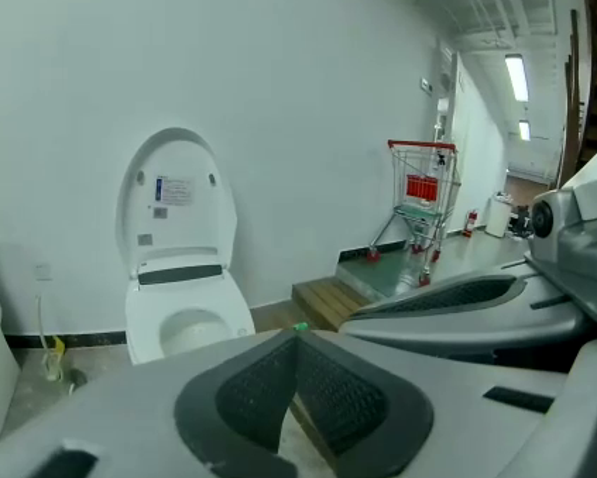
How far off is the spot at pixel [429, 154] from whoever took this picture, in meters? 1.242 m or so.
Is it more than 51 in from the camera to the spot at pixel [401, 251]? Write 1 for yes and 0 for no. 1
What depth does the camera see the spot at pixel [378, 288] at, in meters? Maybe 1.243 m.
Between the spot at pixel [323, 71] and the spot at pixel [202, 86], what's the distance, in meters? They're about 0.631 m apart.
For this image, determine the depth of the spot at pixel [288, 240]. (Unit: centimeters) About 117.0 cm.
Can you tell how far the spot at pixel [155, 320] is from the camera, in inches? I'd say 21.8 in.
